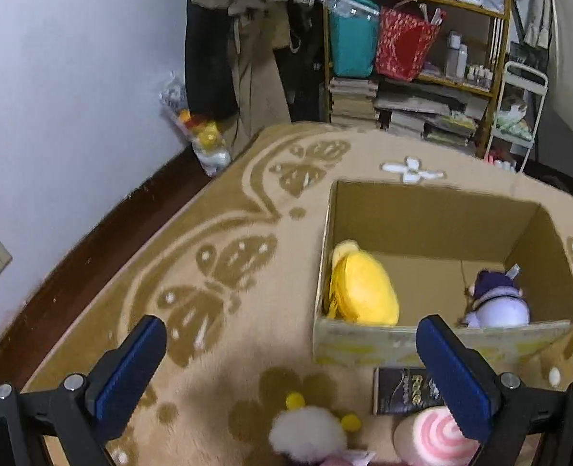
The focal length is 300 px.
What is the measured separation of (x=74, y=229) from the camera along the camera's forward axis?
35.29 inches

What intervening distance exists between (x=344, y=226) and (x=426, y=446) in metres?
0.230

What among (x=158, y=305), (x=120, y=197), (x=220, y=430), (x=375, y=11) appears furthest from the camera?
(x=120, y=197)

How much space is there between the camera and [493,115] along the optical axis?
2.843 feet

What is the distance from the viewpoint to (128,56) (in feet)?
2.725

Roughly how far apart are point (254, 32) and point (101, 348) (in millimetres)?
1061

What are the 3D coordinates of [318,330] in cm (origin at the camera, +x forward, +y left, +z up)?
(19.2, -2.1, -6.6)

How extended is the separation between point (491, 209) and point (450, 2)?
938 mm

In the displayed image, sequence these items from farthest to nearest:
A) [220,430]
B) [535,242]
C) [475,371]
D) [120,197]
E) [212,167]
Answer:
[212,167] → [120,197] → [535,242] → [220,430] → [475,371]

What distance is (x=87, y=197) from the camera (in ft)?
3.001

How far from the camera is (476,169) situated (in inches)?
18.77

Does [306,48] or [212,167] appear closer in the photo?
[306,48]

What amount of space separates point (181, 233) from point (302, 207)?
0.180 m

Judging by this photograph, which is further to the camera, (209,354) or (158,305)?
(158,305)

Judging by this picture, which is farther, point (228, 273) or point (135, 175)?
point (135, 175)

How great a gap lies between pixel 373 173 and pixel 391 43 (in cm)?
69.1

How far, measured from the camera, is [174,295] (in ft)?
1.109

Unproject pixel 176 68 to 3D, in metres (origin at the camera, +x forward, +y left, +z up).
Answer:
(1.038, 0.462, 0.683)

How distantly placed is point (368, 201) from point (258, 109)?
99.3cm

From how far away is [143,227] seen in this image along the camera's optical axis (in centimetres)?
115.8

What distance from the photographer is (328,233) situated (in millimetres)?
228

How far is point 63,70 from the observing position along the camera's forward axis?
2.090 ft

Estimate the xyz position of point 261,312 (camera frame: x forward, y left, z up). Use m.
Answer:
(0.307, 0.027, -0.085)
